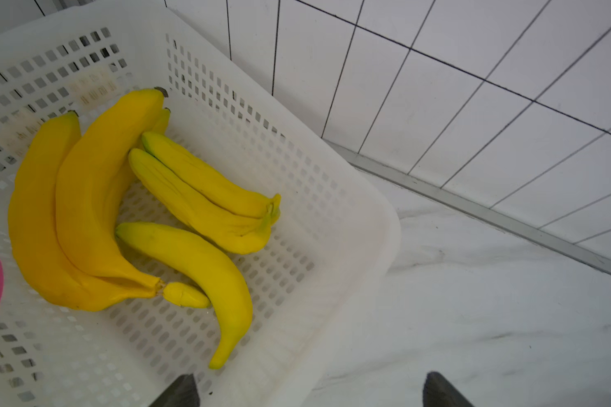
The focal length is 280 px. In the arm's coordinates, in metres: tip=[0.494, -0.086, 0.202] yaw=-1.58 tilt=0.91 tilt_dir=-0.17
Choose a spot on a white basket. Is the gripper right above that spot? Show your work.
White basket: at (62, 373)
Where the gripper would land: (268, 372)
Error right in the picture ≈ -0.135 m
Error up in the picture ≈ 0.001 m
Picture right, in the arm's axes = (cos(yaw), sin(yaw)) = (cos(-1.58), sin(-1.58)) = (-0.009, -1.000)
Picture up, in the arm's axes = (-sin(yaw), cos(yaw)) = (1.000, -0.009)
Move = error right × picture right + error up × picture up = -0.135 × (-0.009, -1.000) + 0.001 × (1.000, -0.009) = (0.002, 0.135) m
New position = tip + move = (0.494, -0.086) + (0.002, 0.135) = (0.496, 0.049) m
Length of the move = √(0.002² + 0.135²) = 0.135 m
Lined up (within 0.02 m)? 0.135 ≥ 0.02, so no
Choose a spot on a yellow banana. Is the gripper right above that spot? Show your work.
Yellow banana: at (62, 284)
Where the gripper would land: (268, 372)
Error right in the picture ≈ -0.160 m
Error up in the picture ≈ 0.060 m
Picture right, in the arm's axes = (cos(yaw), sin(yaw)) = (cos(-1.58), sin(-1.58)) = (-0.009, -1.000)
Picture up, in the arm's axes = (-sin(yaw), cos(yaw)) = (1.000, -0.009)
Move = error right × picture right + error up × picture up = -0.160 × (-0.009, -1.000) + 0.060 × (1.000, -0.009) = (0.061, 0.159) m
New position = tip + move = (0.494, -0.086) + (0.061, 0.159) = (0.555, 0.073) m
Length of the move = √(0.061² + 0.159²) = 0.170 m
Lined up (within 0.02 m)? 0.170 ≥ 0.02, so no
